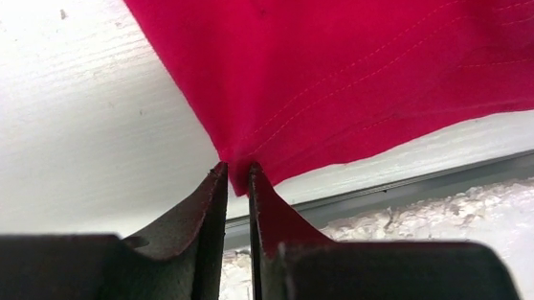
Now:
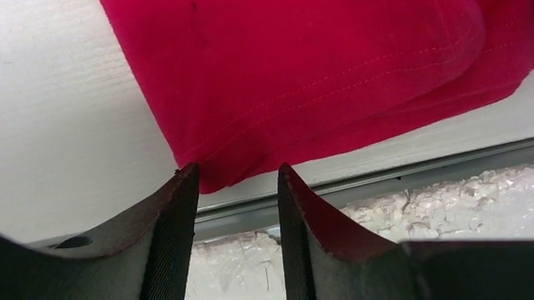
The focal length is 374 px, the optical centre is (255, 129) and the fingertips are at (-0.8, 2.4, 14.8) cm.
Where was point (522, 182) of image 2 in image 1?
[510, 199]
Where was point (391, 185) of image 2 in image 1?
[375, 202]
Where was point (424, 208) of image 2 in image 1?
[407, 226]
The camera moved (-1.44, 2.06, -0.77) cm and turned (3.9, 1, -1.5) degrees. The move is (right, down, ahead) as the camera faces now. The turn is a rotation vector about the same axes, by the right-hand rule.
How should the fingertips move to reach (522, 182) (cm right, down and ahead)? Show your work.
Same point in image 1: (510, 199)
Lens distortion: small
With the camera's turn undone = (510, 199) rotated by (-3.9, -1, 1.5) degrees = (502, 231)
Parallax in y = 231 - 182 = 49 px
Pixels from centre = 231 - 129 = 102 px
Depth = (focal length * move down - pixels from centre * move ahead) / parallax = (374 * 2.06 - 102 * (-0.77)) / 49 = (770.44 - (-78.54)) / 49 = 848.98 / 49 = 17.3 cm
Right of the camera: about 12.5 cm
Down from the camera: about 2.5 cm
Offset = (right, down, depth) - fingertips = (12.5, 2.5, 17.3) - (-0.8, 2.4, 14.8) = (13.3, 0.1, 2.5) cm
Is that point where the fingertips would close? no
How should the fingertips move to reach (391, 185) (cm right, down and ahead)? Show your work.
Same point in image 1: (375, 202)
Lens distortion: small
With the camera's turn undone = (375, 202) rotated by (-3.9, -1, 1.5) degrees = (367, 231)
Parallax in y = 231 - 185 = 46 px
Pixels from centre = 231 - 129 = 102 px
Depth = (focal length * move down - pixels from centre * move ahead) / parallax = (374 * 2.06 - 102 * (-0.77)) / 46 = (770.44 - (-78.54)) / 46 = 848.98 / 46 = 18.5 cm
Right of the camera = (x - centre x) * depth / focal length = (391 - 255) * 18.5 / 374 = 6.7 cm
Down from the camera = (y - centre y) * depth / focal length = (185 - 129) * 18.5 / 374 = 2.8 cm
Offset = (right, down, depth) - fingertips = (6.7, 2.8, 18.5) - (-0.8, 2.4, 14.8) = (7.5, 0.4, 3.7) cm
Is that point where the fingertips would close? no
